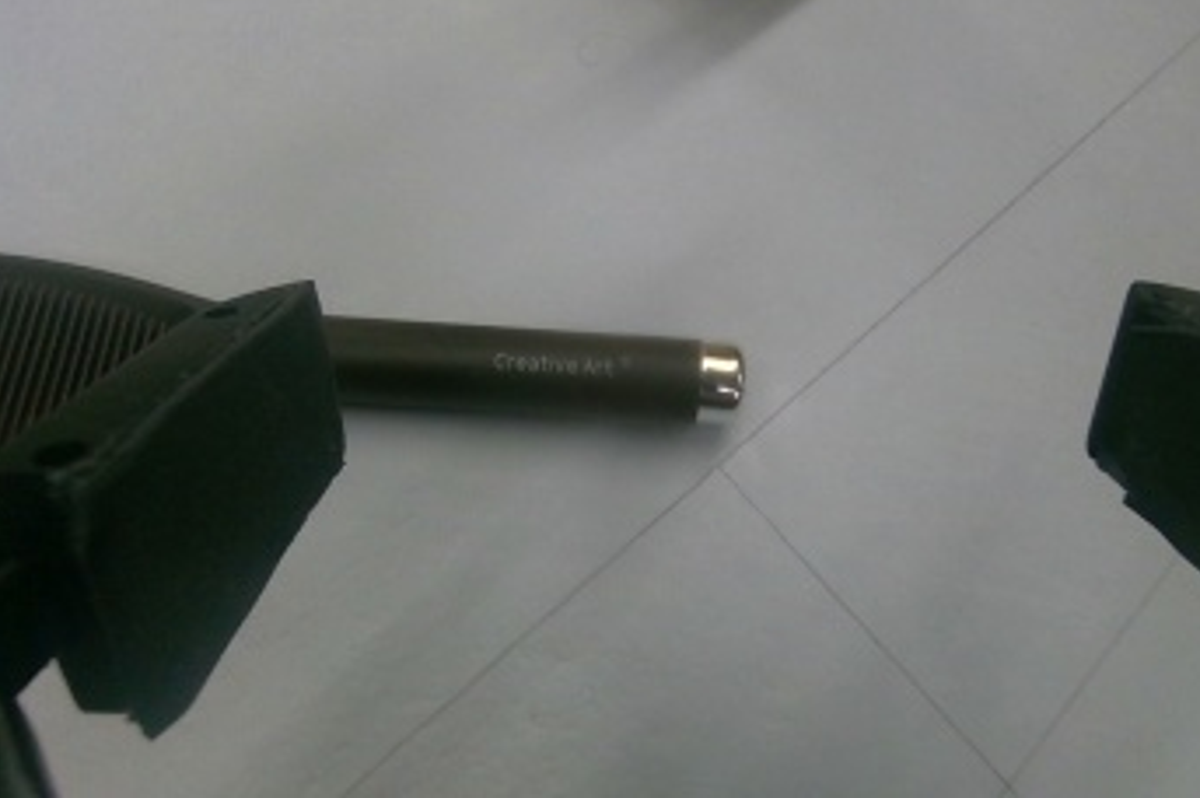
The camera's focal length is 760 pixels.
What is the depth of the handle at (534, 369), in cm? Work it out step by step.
Physical span ≈ 1.7 cm
Edge pixels: (532, 412), (536, 332)
Span in pixels = √((536 − 532)² + (412 − 332)²) = 80 px
Depth = focal length × physical span / span in pixels = 760 × 1.7 / 80 = 16.1 cm
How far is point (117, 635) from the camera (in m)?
0.057
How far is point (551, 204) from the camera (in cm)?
19.5
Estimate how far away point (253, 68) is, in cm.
19.7
